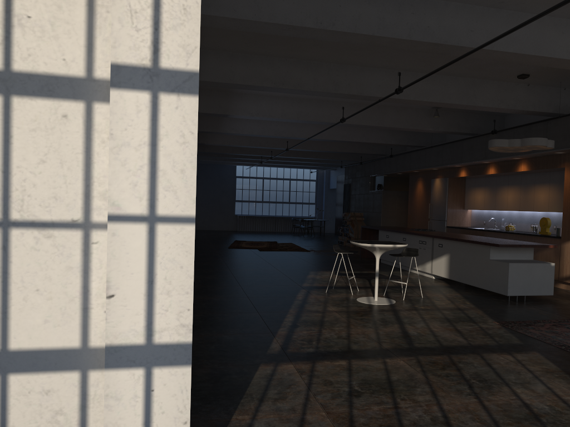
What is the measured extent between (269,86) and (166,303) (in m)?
6.44

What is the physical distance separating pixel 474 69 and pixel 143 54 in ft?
24.6

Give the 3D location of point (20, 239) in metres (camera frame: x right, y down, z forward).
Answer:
(-1.36, 0.07, 2.36)

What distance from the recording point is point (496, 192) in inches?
508

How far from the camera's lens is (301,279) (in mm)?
9999

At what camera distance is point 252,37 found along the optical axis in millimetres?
7318

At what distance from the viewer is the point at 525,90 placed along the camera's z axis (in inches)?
371

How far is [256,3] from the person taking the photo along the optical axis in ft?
17.4

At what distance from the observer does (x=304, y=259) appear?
1375cm

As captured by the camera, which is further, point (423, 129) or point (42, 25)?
point (423, 129)

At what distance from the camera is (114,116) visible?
2307mm

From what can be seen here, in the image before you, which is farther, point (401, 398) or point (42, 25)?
point (401, 398)

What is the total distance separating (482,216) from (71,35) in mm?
13027

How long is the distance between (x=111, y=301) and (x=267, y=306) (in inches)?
197

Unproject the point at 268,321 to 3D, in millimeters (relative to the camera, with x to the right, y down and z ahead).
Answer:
(-484, 1245, 6294)

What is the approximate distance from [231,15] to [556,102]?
282 inches

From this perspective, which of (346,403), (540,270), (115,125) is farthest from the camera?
(540,270)

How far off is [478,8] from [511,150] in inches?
153

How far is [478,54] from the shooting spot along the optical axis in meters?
6.19

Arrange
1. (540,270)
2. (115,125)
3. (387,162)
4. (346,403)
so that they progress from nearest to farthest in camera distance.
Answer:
(115,125) → (346,403) → (540,270) → (387,162)

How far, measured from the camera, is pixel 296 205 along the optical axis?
27.9 meters

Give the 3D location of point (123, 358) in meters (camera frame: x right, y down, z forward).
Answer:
(-0.88, 0.65, 2.36)

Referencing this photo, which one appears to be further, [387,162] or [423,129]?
[387,162]
